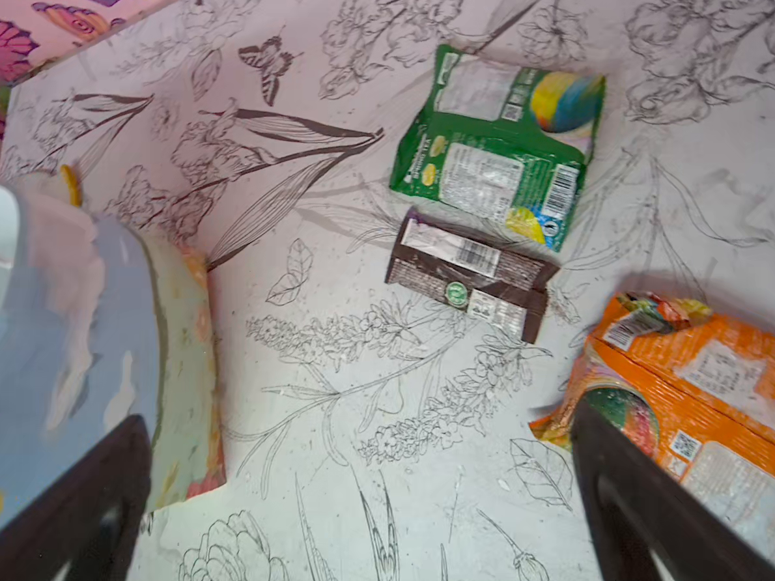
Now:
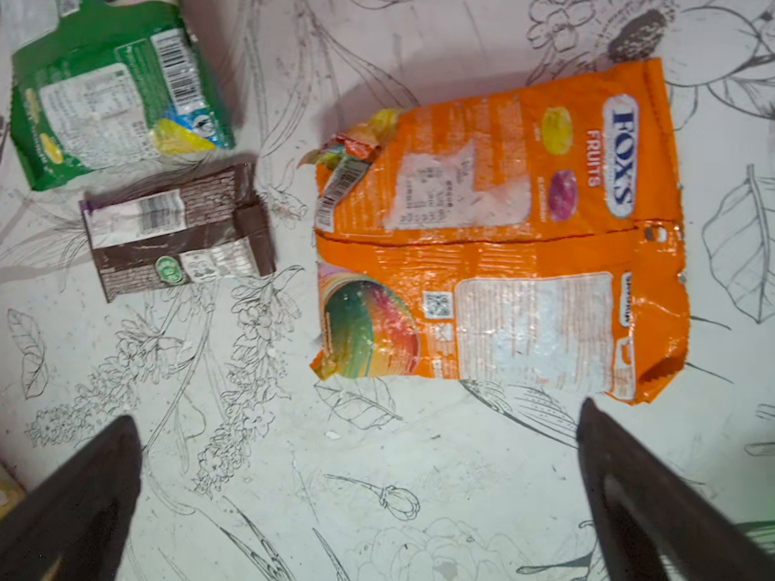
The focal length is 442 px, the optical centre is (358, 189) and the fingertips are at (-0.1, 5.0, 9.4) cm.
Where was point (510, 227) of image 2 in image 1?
[769, 430]
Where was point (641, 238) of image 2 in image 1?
out of view
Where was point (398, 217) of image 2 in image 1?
[687, 372]
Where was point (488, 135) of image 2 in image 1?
out of view
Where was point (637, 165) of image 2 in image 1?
out of view
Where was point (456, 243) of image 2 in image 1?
[724, 415]
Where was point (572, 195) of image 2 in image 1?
out of view
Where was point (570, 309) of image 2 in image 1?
out of view
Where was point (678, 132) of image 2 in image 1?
out of view
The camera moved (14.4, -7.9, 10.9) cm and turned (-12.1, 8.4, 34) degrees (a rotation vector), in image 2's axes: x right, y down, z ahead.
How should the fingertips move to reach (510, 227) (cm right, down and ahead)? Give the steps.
Match in image 1: (769, 430)
Lens distortion: small
With the camera's turn undone = (769, 430) rotated by (12.1, -8.4, -34) degrees = (683, 98)
Disparity in x = 683 − 510 = 173 px
Pixels from centre = 683 − 358 = 325 px
Depth = (focal length × move right − pixels from centre × move ahead) ÷ disparity = (442 × 14.4 − 325 × 10.9) ÷ 173 = (6364.8 − 3542.5) ÷ 173 = 2822.3 ÷ 173 = 16.3 cm
Right of the camera = (x − centre x) × depth ÷ focal length = (510 − 358) × 16.3 ÷ 442 = 5.6 cm
Down from the camera = (y − centre y) × depth ÷ focal length = (227 − 189) × 16.3 ÷ 442 = 1.4 cm
Offset = (right, down, depth) − fingertips = (5.6, 1.4, 16.3) − (-0.1, 5.0, 9.4) = (5.7, -3.6, 6.9) cm
Is that point where the fingertips would close? no
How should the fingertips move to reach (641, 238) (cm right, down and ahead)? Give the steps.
Match in image 1: out of view, so can't triangulate
Depth by eye ≈ 17.3 cm
Right of the camera = (x − centre x) × depth ÷ focal length = (641 − 358) × 17.3 ÷ 442 = 11.1 cm
Down from the camera = (y − centre y) × depth ÷ focal length = (238 − 189) × 17.3 ÷ 442 = 1.9 cm
Offset = (right, down, depth) − fingertips = (11.1, 1.9, 17.3) − (-0.1, 5.0, 9.4) = (11.2, -3.1, 7.9) cm
Is that point where the fingertips would close? no
